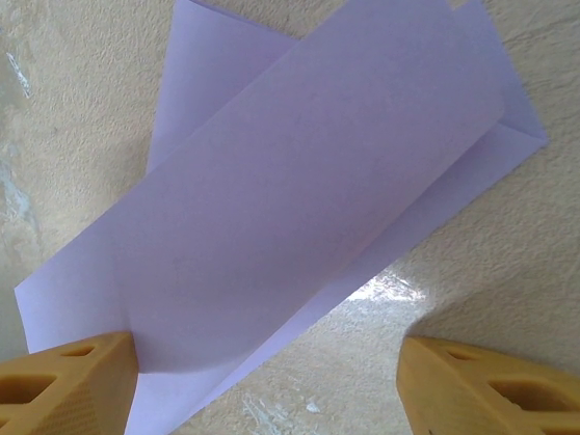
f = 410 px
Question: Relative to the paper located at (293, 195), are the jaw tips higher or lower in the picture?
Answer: lower

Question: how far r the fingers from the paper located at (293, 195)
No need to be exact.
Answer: 4 cm

